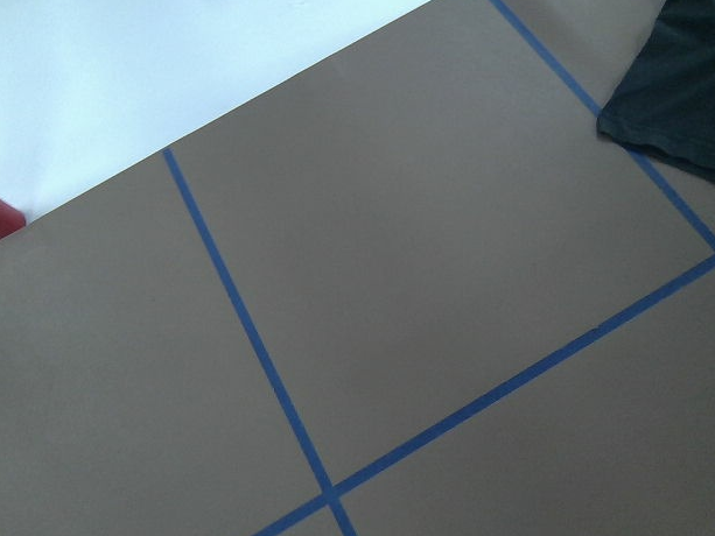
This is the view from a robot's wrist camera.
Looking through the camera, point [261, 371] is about 502 mm away.
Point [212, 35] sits 781 mm from the camera.
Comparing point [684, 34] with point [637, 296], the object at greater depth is point [684, 34].
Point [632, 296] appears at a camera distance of 481 mm.
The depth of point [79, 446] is 499 mm.
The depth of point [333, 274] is 526 mm.
